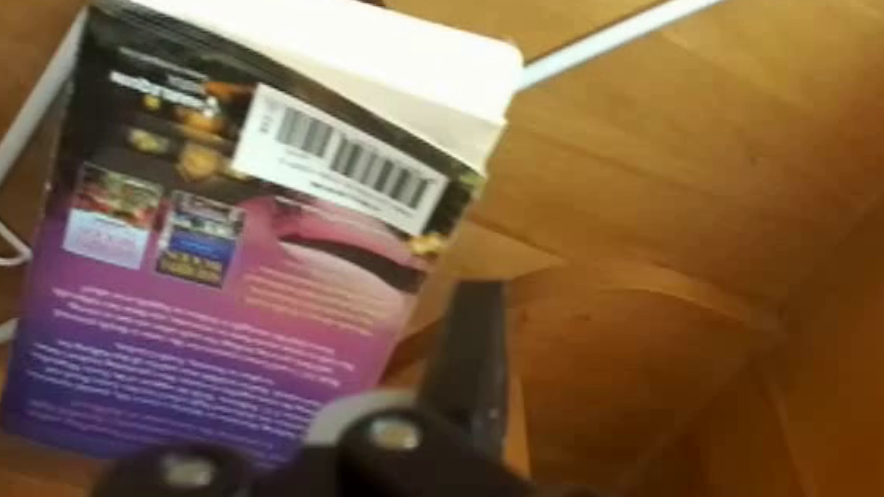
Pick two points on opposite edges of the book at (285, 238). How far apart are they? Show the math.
Physical size: about 10.0 cm
Edge pixels: (51, 178), (424, 275)
Size in pixels = sqrt((424 - 51)^2 + (275 - 178)^2) = 385 px
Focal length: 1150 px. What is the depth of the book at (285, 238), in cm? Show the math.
Distance from the camera = focal length * physical size / size in pixels = 1150 * 10.0 / 385 = 29.9 cm
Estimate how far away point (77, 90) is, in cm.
28.3
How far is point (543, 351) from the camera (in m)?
0.509
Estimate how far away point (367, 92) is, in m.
0.288
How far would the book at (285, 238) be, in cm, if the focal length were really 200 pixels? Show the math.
Distance from the camera = focal length * physical size / size in pixels = 200 * 10.0 / 385 = 5.2 cm
